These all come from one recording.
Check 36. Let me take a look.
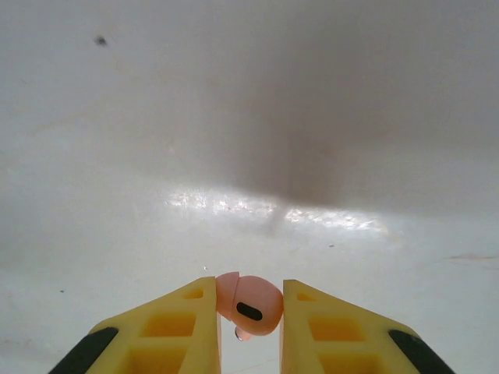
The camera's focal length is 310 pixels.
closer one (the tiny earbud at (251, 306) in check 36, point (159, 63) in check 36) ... the tiny earbud at (251, 306) in check 36
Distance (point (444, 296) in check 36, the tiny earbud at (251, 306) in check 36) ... 90 millimetres
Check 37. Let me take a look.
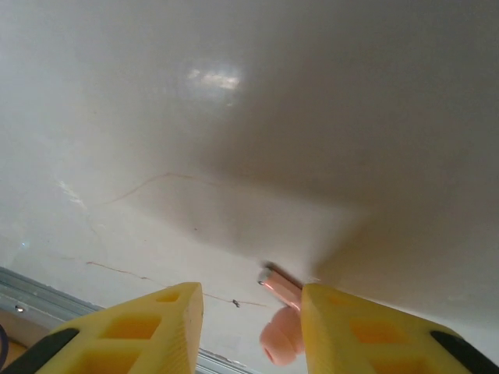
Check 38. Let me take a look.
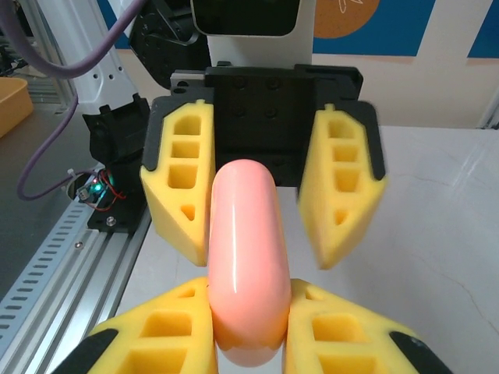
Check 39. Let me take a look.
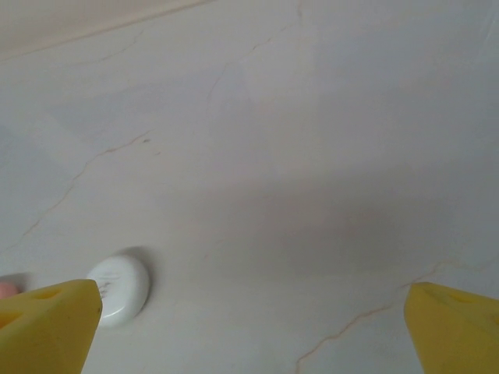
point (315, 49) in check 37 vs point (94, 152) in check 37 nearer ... point (315, 49) in check 37
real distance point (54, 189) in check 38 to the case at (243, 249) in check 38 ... 523 millimetres
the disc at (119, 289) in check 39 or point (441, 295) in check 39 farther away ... the disc at (119, 289) in check 39
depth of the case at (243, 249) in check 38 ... 76 millimetres
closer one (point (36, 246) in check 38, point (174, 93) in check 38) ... point (174, 93) in check 38
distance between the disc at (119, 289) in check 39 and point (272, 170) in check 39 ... 142 millimetres
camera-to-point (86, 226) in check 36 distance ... 141 millimetres
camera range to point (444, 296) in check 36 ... 122 millimetres
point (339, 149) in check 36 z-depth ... 105 millimetres
